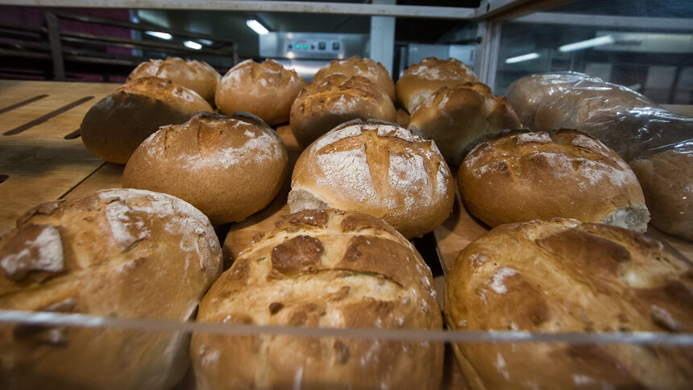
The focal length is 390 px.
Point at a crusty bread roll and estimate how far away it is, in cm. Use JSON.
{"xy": [551, 180], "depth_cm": 46.1}
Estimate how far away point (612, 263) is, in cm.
33.3
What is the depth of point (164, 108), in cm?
60.5
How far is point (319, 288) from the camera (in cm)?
34.0
